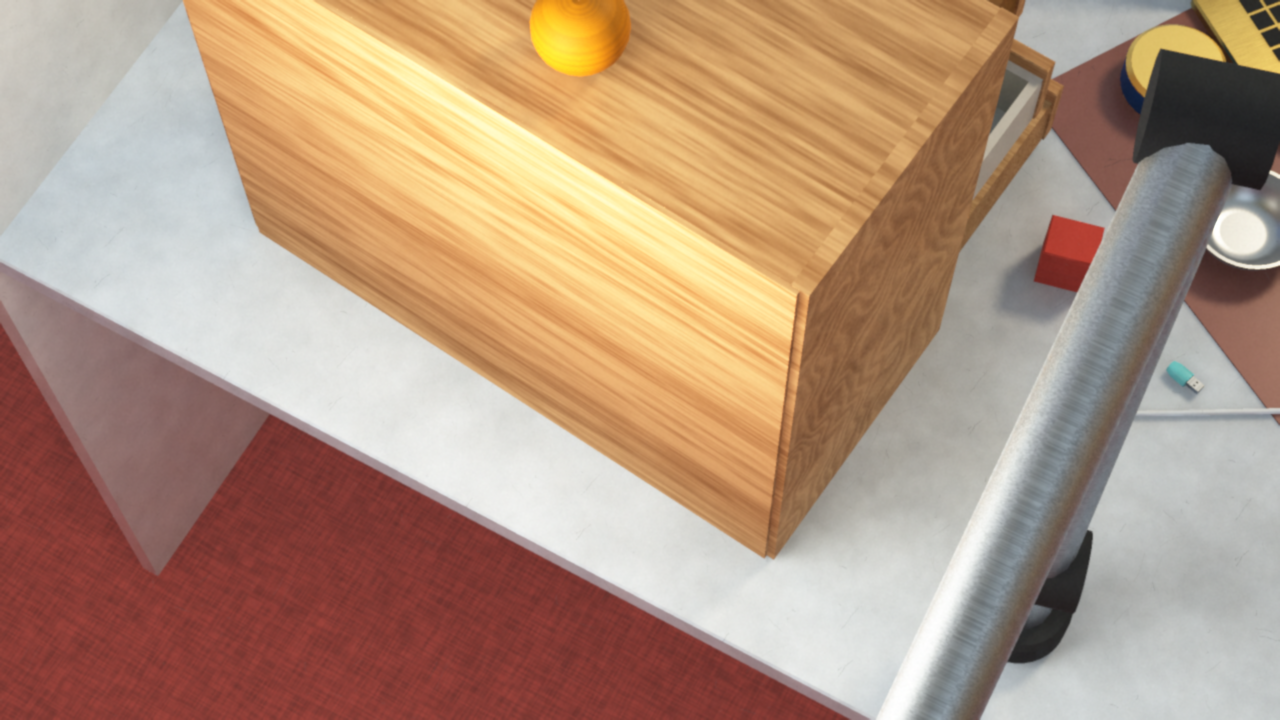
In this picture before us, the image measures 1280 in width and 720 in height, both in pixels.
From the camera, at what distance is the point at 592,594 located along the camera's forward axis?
2511 mm

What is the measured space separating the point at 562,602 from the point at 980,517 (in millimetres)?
1410

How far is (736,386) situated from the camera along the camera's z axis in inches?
59.30

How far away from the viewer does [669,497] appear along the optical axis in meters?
1.762

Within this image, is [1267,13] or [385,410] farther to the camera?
[1267,13]

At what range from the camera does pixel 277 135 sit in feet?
5.458

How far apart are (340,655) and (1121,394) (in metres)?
1.498

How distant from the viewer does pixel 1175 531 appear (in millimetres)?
1747

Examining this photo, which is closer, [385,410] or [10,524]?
[385,410]

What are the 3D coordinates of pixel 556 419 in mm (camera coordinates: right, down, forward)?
(-66, 47, 1780)

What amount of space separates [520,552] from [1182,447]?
95.3cm

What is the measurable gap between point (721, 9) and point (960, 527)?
51.5 centimetres

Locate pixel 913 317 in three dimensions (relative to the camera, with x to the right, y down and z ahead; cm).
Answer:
(20.5, -3.2, 168.9)

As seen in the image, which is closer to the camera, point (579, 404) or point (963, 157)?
point (963, 157)

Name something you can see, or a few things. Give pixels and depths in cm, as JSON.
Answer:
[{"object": "plug", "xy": [1184, 377], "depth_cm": 179.2}]

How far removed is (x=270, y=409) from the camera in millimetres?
1814

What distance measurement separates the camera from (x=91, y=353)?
2119 millimetres

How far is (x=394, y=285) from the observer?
1.766 meters
